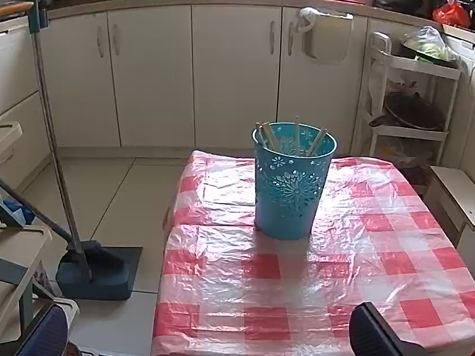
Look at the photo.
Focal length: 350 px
(1) What's the z-distance of the teal perforated utensil cup at (293, 186) from the camera? Report lengths in millimeters.
Solution: Roughly 496 mm.
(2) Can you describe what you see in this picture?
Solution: A teal container with a cut-out pattern holds some sticks on a table with a shiny red-and-white checked cover, with pale cabinets, a white shelf rack and a dark long-handled dustpan around it.
(3) wondering how long the teal perforated utensil cup at (293, 186) is
Report lengths in millimeters.
Solution: Roughly 196 mm.
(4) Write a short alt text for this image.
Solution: A teal patterned container of sticks on a checked tablecloth in a kitchen.
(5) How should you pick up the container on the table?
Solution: Grip it gently around its sides and keep it upright so the sticks inside don't spill out.
(6) Please work out how wide the teal perforated utensil cup at (293, 186) is. Report lengths in millimeters.
Solution: Roughly 109 mm.
